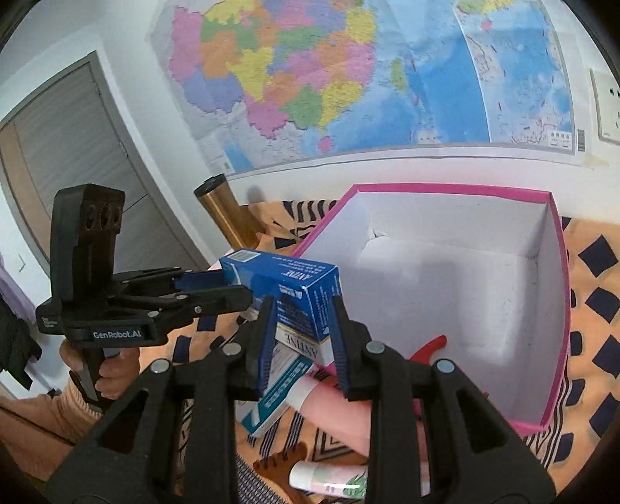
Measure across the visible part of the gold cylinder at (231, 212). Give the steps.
Real span ≈ 7.0 cm
Endpoints: (216, 224), (241, 206)
Apparent span = sqrt((241 - 216)^2 + (224 - 206)^2) = 31 px
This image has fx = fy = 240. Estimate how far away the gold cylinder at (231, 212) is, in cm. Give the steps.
Distance from the camera = focal length * real span / apparent span = 240 * 7.0 / 31 = 54.2 cm
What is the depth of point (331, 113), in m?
0.345
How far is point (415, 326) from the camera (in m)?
0.245
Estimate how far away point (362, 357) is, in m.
0.074
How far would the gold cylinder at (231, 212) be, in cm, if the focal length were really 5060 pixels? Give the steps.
Distance from the camera = focal length * real span / apparent span = 5060 * 7.0 / 31 = 1142.6 cm
